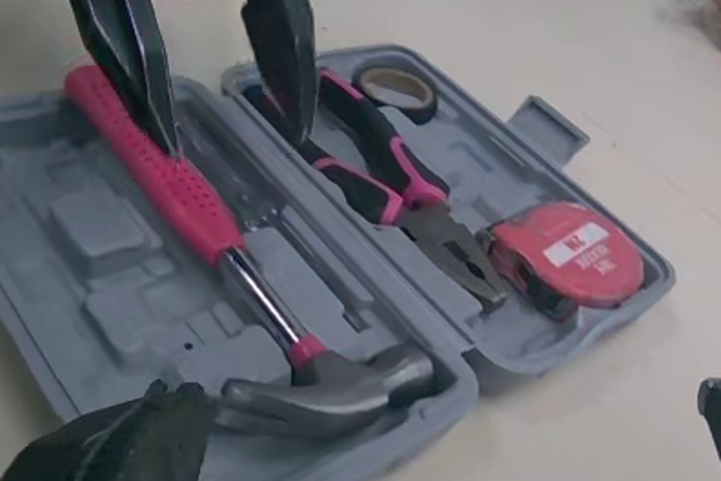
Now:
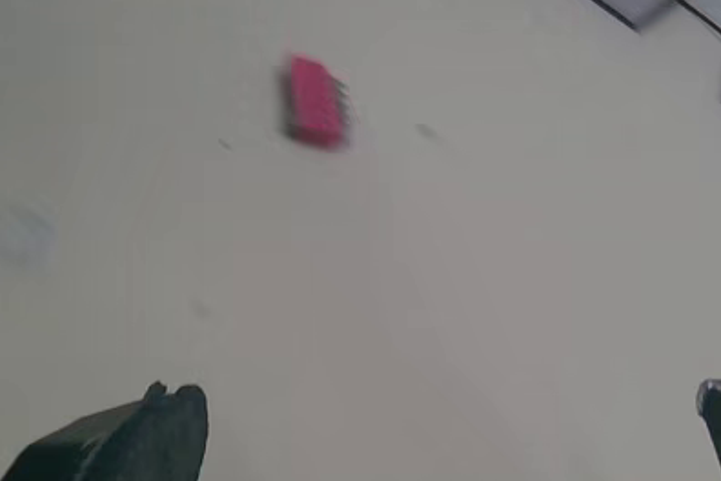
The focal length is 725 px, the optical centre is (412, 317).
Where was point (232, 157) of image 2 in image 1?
out of view
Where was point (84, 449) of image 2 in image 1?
on the gripper
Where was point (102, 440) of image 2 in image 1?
on the gripper
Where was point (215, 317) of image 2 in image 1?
out of view
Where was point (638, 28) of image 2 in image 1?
out of view
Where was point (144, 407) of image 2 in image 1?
on the gripper
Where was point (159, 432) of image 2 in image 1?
on the gripper
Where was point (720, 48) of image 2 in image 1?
out of view
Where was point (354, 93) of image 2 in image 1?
out of view
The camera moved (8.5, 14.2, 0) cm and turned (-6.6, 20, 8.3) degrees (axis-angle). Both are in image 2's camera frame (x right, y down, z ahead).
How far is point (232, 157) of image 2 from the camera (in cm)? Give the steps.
Match in image 1: out of view, so can't triangulate
Depth ≈ 25.2 cm
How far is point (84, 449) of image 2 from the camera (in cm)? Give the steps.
Match in image 1: it moves with the camera, so can't triangulate
Depth ≈ 7.0 cm
